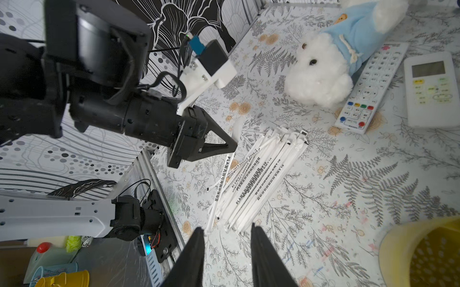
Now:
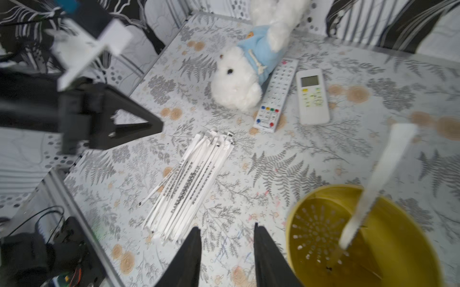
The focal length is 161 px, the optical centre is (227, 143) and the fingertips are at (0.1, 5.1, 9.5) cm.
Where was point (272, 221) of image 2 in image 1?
[355, 239]
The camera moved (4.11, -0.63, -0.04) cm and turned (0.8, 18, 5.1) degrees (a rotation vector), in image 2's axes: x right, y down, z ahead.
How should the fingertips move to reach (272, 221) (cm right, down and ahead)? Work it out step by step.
In image 1: (355, 239)
Lens distortion: small
Corrected for the turn = (355, 239) rotated by (-0.8, -18, -5.1) degrees = (294, 217)
Disparity in x = 294 − 272 = 22 px
Pixels from centre = 294 − 227 = 67 px
Depth = (focal length × move right − pixels from centre × move ahead) / disparity = (161 × 4.11 − 67 × (-0.04)) / 22 = (661.71 − (-2.68)) / 22 = 664.39 / 22 = 30.2 cm
Right of the camera ≈ 8.4 cm
Down from the camera ≈ 13.6 cm
Offset = (right, down, depth) − fingertips = (8.4, 13.6, 30.2) − (0.1, 5.1, 9.5) = (8.3, 8.5, 20.7) cm
Would the fingertips close on that exact spot? no
